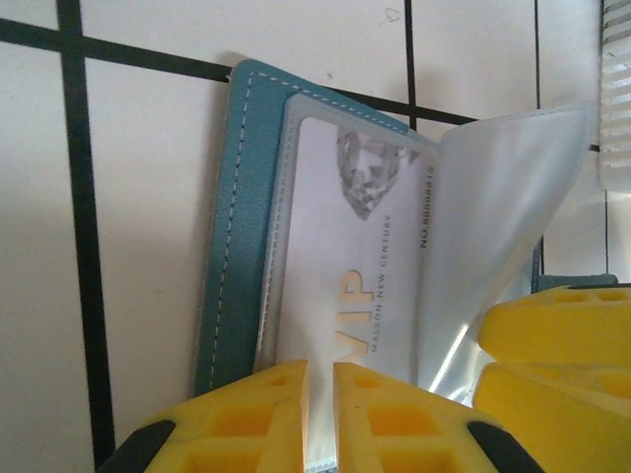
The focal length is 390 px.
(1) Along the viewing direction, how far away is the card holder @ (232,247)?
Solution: It's about 8.7 cm away.
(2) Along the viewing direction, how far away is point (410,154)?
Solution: It's about 11.8 cm away.
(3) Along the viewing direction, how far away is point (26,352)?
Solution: It's about 6.8 cm away.
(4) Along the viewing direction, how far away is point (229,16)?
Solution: It's about 9.1 cm away.
